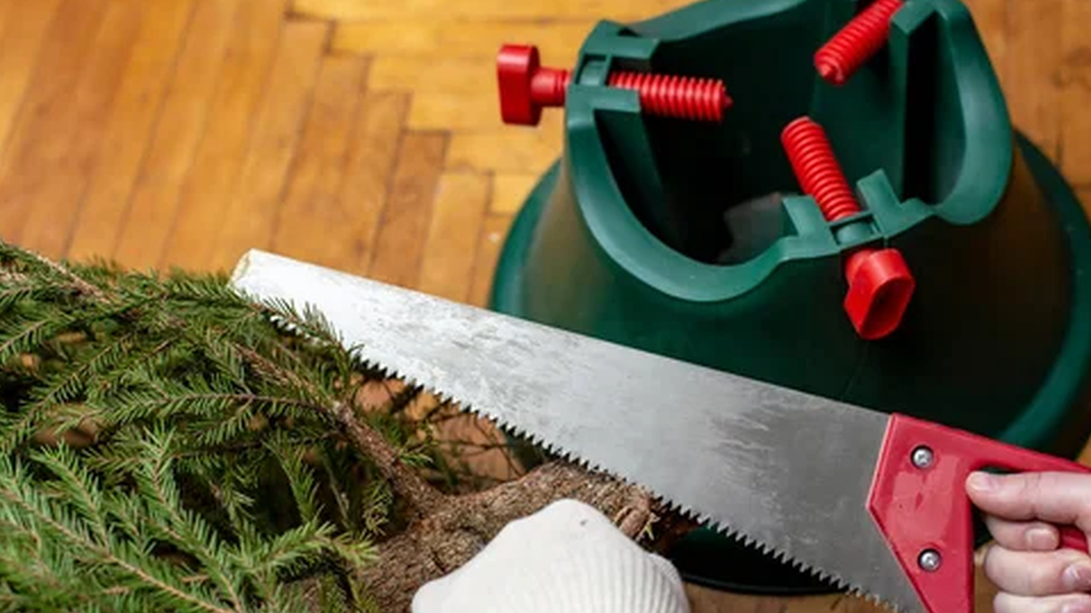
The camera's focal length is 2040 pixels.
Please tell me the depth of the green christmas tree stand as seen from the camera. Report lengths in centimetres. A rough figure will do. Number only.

103

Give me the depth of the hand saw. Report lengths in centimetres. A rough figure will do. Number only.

100

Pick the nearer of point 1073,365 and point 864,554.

point 864,554

